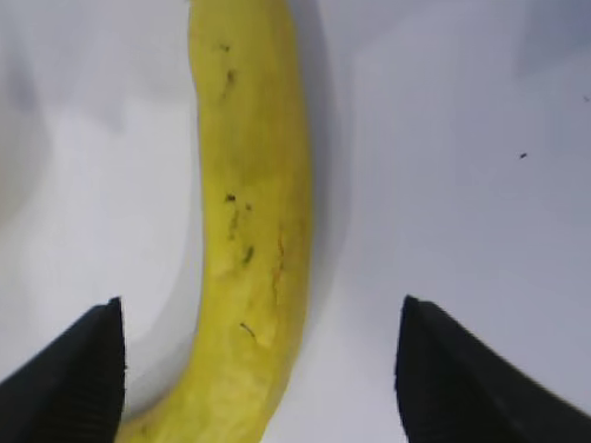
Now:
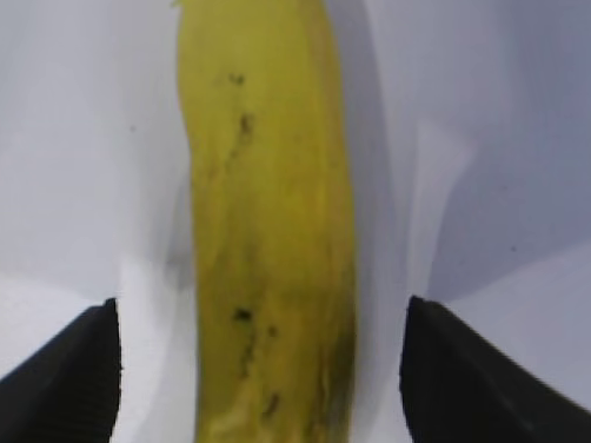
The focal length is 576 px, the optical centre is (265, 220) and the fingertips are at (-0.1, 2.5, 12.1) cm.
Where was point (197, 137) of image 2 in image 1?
[200, 83]
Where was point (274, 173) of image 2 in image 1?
[249, 107]
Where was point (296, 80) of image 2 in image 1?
[263, 48]
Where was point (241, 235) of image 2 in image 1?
[228, 146]
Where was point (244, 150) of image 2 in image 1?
[230, 92]
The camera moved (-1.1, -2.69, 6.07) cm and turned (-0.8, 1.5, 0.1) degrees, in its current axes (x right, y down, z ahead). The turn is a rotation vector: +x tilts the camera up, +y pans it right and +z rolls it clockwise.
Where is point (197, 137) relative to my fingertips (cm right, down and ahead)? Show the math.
In image 1: (200, 83)
Lens distortion: small
With the camera's turn undone = (200, 83) rotated by (0.8, -1.5, -0.1) degrees = (184, 74)
Shift in y = 74 - 137 = -63 px
Pixels from centre = 74 - 220 = -146 px
Depth = (focal length × move down - pixels from centre × move ahead) / shift = (576 × (-2.69) - (-146) × 6.07) / (-63) = (-1549.44 - (-886.22)) / (-63) = -663.22 / (-63) = 10.5 cm
Right of the camera = (x - centre x) × depth / focal length = (197 - 265) × 10.5 / 576 = -1.2 cm
Down from the camera = (y - centre y) × depth / focal length = (137 - 220) × 10.5 / 576 = -1.5 cm
From the fingertips = (right, down, depth) - fingertips = (-1.2, -1.5, 10.5) - (-0.1, 2.5, 12.1) = (-1.1, -4.0, -1.6) cm
Is that point where the fingertips would close? no
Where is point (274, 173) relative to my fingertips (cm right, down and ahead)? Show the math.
In image 1: (249, 107)
Lens distortion: small
With the camera's turn undone = (249, 107) rotated by (0.8, -1.5, -0.1) degrees = (234, 99)
Shift in y = 99 - 173 = -74 px
Pixels from centre = 99 - 220 = -121 px
Depth = (focal length × move down - pixels from centre × move ahead) / shift = (576 × (-2.69) - (-121) × 6.07) / (-74) = (-1549.44 - (-734.47)) / (-74) = -814.97 / (-74) = 11.0 cm
Right of the camera = (x - centre x) × depth / focal length = (274 - 265) × 11.0 / 576 = 0.2 cm
Down from the camera = (y - centre y) × depth / focal length = (173 - 220) × 11.0 / 576 = -0.9 cm
From the fingertips = (right, down, depth) - fingertips = (0.2, -0.9, 11.0) - (-0.1, 2.5, 12.1) = (0.3, -3.4, -1.1) cm
Is that point where the fingertips would close? no
